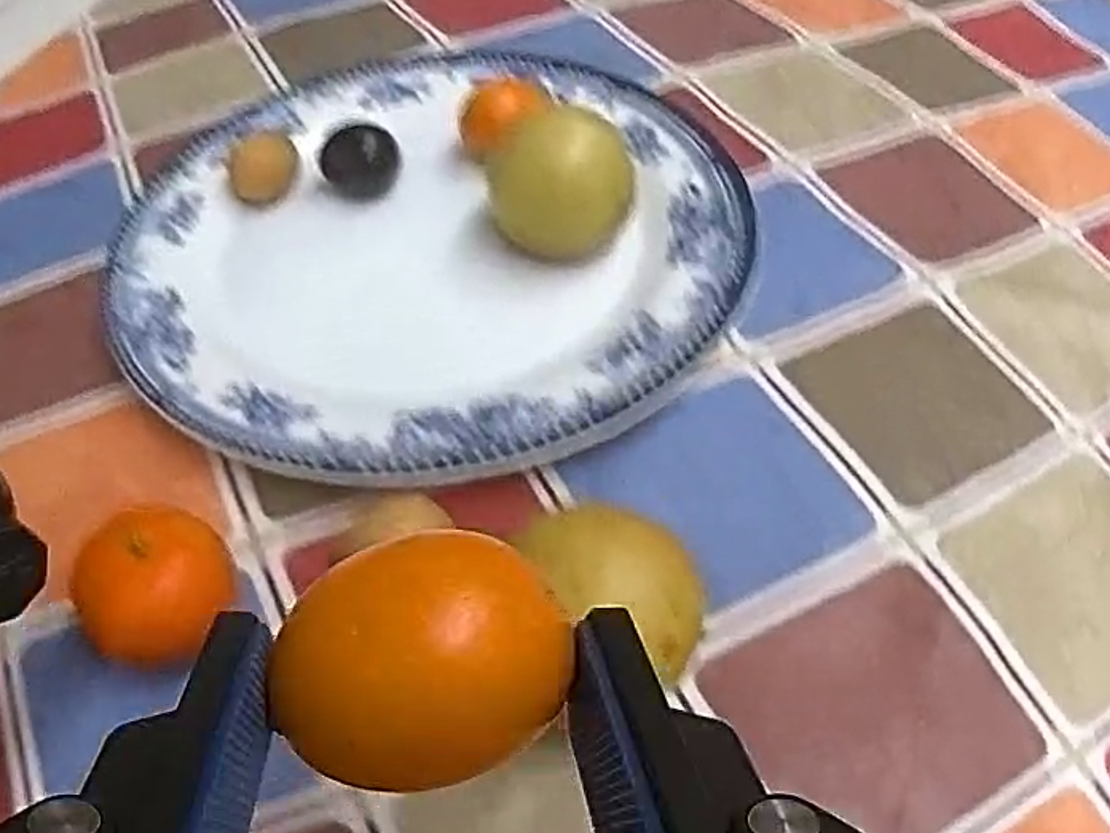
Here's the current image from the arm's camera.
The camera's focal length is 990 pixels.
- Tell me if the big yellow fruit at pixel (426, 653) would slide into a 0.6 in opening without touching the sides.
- No.
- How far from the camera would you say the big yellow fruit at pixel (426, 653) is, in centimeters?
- 10.7 cm.
